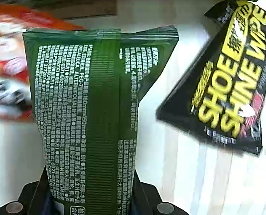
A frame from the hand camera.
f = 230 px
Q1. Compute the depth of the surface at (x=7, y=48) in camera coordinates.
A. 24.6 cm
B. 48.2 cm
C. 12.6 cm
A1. C

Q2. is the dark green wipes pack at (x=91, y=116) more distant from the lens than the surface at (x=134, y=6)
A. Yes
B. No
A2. B

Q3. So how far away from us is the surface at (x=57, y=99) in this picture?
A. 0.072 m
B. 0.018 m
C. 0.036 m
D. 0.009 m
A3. A

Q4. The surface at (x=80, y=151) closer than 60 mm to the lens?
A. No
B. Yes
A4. A

